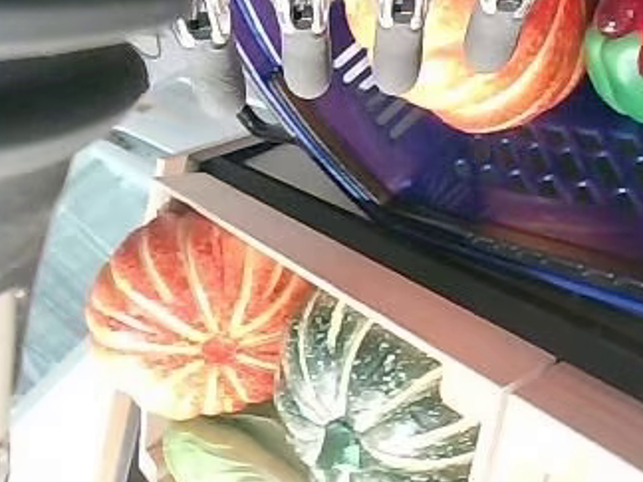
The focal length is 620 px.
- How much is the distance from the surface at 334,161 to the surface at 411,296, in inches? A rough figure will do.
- 6 in.
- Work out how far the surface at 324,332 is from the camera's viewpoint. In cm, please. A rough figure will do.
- 47 cm.
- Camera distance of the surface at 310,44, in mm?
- 164 mm.
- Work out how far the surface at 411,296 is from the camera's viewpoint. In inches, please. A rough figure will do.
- 17 in.
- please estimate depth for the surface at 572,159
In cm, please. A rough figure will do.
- 45 cm.
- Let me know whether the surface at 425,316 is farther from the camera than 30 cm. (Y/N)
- Y.
